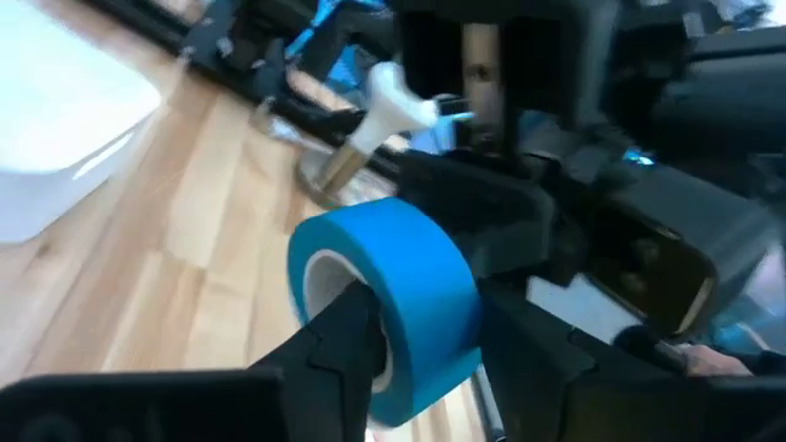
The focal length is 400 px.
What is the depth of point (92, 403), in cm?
3.5
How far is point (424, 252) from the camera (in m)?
0.099
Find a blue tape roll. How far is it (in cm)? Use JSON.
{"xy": [372, 241], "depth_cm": 9.8}
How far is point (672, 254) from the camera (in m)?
0.135
